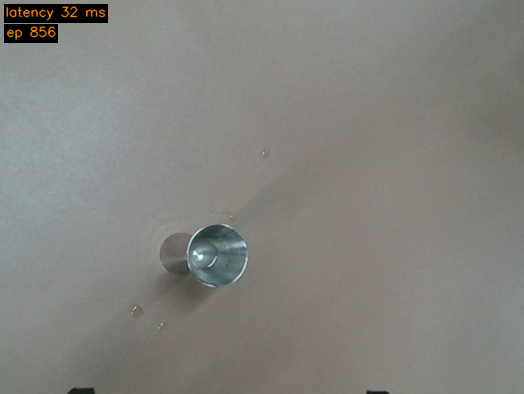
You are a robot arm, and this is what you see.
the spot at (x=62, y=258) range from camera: 15.9 in
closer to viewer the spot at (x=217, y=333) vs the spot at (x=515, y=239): the spot at (x=217, y=333)
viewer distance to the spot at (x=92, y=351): 16.0 in
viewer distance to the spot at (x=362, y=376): 20.5 in
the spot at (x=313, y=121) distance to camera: 20.6 in
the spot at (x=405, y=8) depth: 23.4 in
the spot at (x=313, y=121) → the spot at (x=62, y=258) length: 11.8 in
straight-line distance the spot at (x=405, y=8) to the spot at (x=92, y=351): 21.2 in
